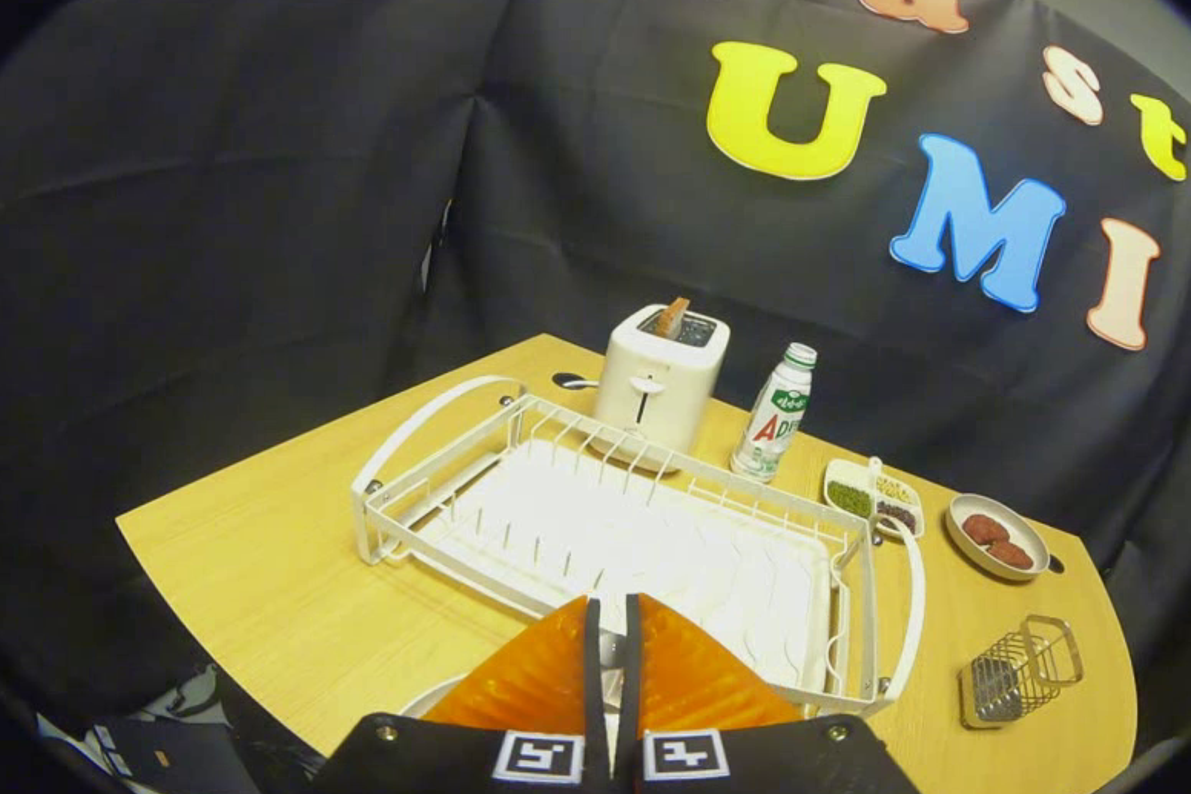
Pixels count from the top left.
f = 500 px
How far is the small divided dish at (880, 492) away from the white toaster at (662, 377)?

38 cm

gripper aperture needed for the white toaster?

12 cm

I need the actual distance from the bottle at (775, 412) to the round bowl at (996, 538), not the on-screen one.

43 cm

